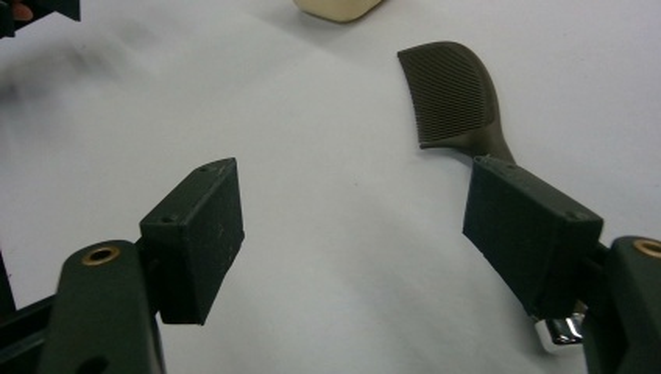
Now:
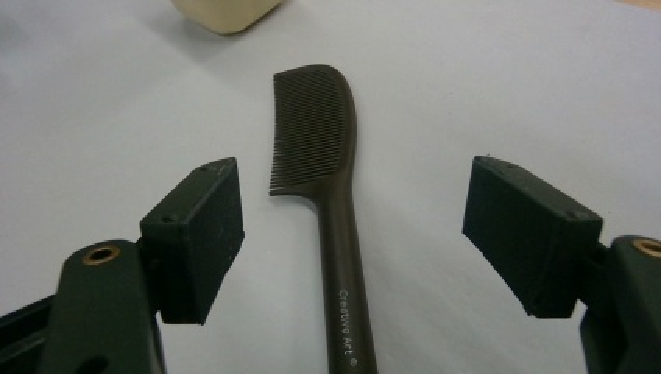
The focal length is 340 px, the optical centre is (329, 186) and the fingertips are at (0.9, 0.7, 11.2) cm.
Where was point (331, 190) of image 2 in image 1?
[481, 142]
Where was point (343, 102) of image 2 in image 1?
[476, 70]
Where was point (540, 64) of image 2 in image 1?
out of view
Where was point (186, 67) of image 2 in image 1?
[308, 51]
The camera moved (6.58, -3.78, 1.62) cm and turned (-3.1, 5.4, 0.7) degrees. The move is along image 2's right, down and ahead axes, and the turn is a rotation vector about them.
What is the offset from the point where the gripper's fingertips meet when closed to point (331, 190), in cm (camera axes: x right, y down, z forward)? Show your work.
Same point in image 1: (481, 142)
Lens distortion: small
Corrected for the turn = (481, 142) rotated by (3.1, -5.4, -0.7) degrees = (444, 123)
Disparity in x = 444 - 331 = 113 px
Pixels from centre = 444 - 329 = 115 px
Depth = (focal length * move right - pixels from centre * move ahead) / disparity = (340 * 6.58 - 115 * 1.62) / 113 = (2237.2 - 186.3) / 113 = 2050.9 / 113 = 18.1 cm
Right of the camera = (x - centre x) * depth / focal length = (331 - 329) * 18.1 / 340 = 0.1 cm
Down from the camera = (y - centre y) * depth / focal length = (190 - 186) * 18.1 / 340 = 0.2 cm
Offset = (right, down, depth) - fingertips = (0.1, 0.2, 18.1) - (0.9, 0.7, 11.2) = (-0.8, -0.5, 6.9) cm
Would the fingertips close on that exact spot? no
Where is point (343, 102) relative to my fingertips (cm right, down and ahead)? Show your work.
Same point in image 1: (476, 70)
Lens distortion: small
Corrected for the turn = (476, 70) rotated by (3.1, -5.4, -0.7) degrees = (440, 52)
Disparity in x = 440 - 343 = 97 px
Pixels from centre = 440 - 329 = 111 px
Depth = (focal length * move right - pixels from centre * move ahead) / disparity = (340 * 6.58 - 111 * 1.62) / 97 = (2237.2 - 179.82) / 97 = 2057.38 / 97 = 21.2 cm
Right of the camera = (x - centre x) * depth / focal length = (343 - 329) * 21.2 / 340 = 0.9 cm
Down from the camera = (y - centre y) * depth / focal length = (102 - 186) * 21.2 / 340 = -5.2 cm
Offset = (right, down, depth) - fingertips = (0.9, -5.2, 21.2) - (0.9, 0.7, 11.2) = (0.0, -5.9, 10.0) cm
Would the fingertips close on that exact spot? no
